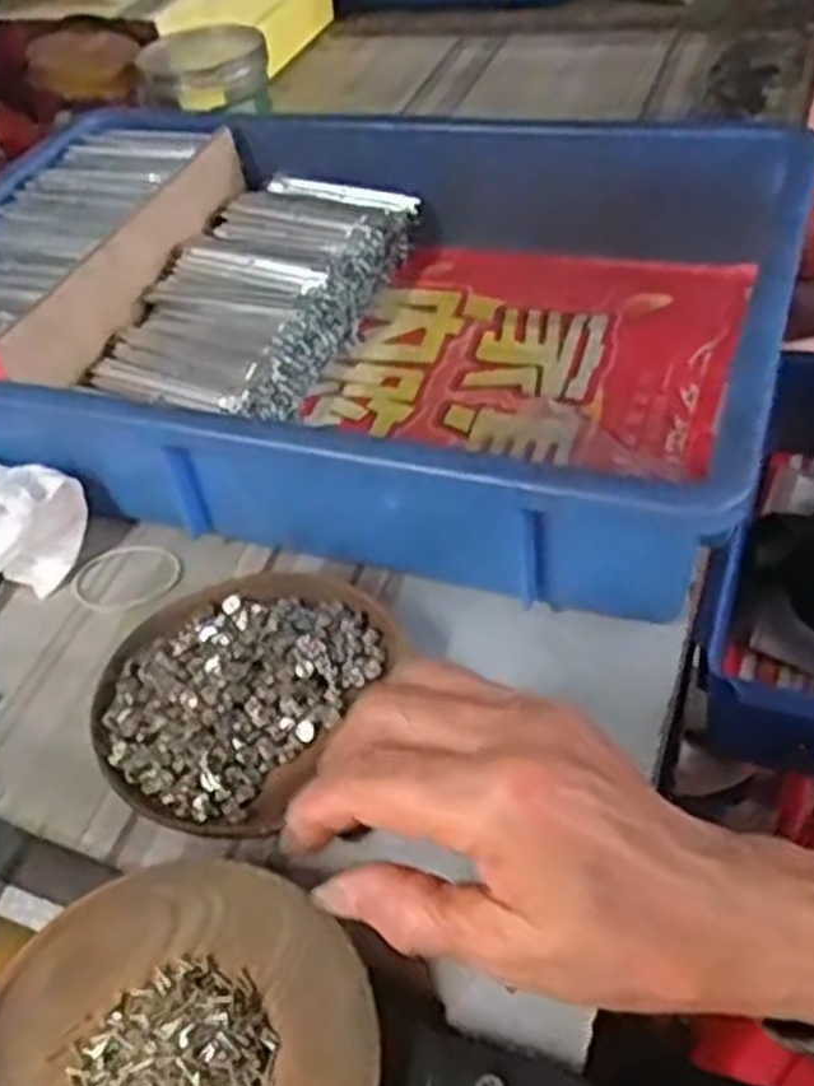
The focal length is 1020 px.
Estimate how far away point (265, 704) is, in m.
0.365
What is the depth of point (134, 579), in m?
0.448
